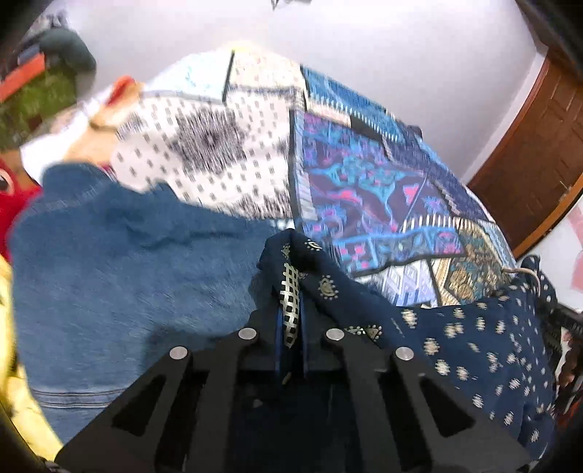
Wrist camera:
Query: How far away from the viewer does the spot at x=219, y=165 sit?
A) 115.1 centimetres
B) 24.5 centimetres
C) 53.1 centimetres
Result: B
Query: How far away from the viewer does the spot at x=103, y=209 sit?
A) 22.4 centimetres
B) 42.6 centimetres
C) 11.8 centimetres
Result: C
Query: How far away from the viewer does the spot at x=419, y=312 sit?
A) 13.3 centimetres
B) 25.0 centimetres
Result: A
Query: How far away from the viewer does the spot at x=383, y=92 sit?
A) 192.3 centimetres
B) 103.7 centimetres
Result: B
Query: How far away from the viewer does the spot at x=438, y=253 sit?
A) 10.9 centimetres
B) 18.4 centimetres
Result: B
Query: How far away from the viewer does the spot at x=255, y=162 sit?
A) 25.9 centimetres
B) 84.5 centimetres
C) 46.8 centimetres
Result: A
